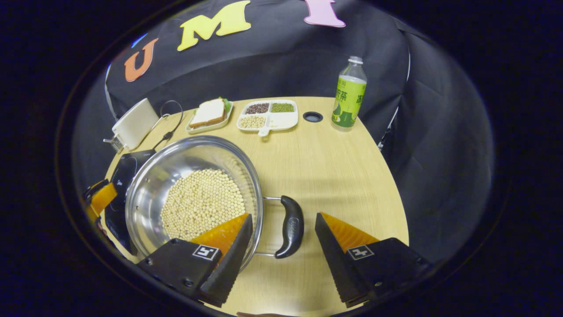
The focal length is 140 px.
- how much farther is the surface at [222, 75] compared to the surface at [376, 215]
(Unit: cm)
- 29.0 cm
- how much farther is the surface at [363, 130] compared to the surface at [192, 158]
(Unit: cm)
- 8.8 cm
- how much farther is the surface at [217, 64] compared to the round wooden worktop at [334, 176]
(Unit: cm)
- 17.4 cm
- how much farther is the surface at [291, 93] compared to the surface at [361, 247]
(Unit: cm)
- 52.3 cm
